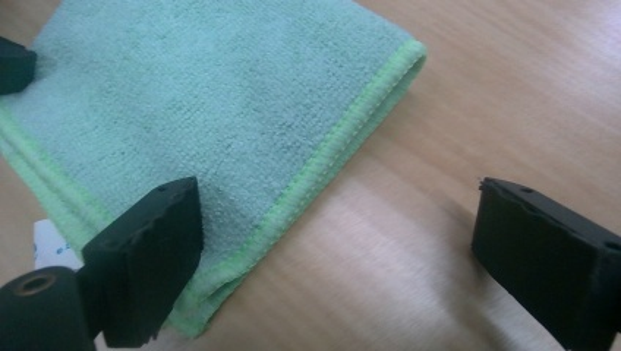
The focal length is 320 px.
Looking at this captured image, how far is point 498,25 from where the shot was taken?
139 mm

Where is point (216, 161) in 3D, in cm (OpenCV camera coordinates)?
(-2.8, -0.4, 9.5)

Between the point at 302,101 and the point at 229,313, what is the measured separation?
7.0 cm

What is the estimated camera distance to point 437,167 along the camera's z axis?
111 millimetres

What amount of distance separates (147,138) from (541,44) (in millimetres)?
159

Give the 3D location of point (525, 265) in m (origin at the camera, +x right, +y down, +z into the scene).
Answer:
(0.048, 0.020, 0.070)

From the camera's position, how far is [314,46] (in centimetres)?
11.4

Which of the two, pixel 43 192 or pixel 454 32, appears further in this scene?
pixel 454 32

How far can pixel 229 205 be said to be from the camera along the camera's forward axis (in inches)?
3.58

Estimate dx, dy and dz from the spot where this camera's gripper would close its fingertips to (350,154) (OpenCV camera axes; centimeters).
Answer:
(0.6, -1.4, 0.0)

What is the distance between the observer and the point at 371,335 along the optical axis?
0.09m

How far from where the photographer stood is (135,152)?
9.9cm

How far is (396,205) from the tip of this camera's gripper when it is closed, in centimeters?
2.1

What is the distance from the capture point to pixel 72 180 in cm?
10.4

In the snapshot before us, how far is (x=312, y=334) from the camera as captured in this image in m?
0.09

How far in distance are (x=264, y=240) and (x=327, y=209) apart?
2.3cm

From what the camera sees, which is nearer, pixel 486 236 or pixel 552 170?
pixel 486 236

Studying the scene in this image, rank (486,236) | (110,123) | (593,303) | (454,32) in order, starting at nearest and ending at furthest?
(593,303), (486,236), (110,123), (454,32)

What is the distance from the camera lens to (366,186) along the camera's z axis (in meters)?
0.11

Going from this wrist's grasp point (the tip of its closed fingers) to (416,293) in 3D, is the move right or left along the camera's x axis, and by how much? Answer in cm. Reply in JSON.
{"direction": "right", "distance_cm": 2.3}

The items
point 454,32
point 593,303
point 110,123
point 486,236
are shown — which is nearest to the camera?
point 593,303

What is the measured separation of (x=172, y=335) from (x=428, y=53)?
138 mm

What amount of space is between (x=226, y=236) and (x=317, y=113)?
0.05 m

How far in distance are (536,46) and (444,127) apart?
0.06 meters

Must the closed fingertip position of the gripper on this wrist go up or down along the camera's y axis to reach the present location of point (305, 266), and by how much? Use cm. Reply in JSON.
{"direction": "down", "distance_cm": 2.2}

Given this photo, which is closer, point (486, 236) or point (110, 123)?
point (486, 236)

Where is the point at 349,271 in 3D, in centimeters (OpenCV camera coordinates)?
(1.2, 3.0, 9.8)
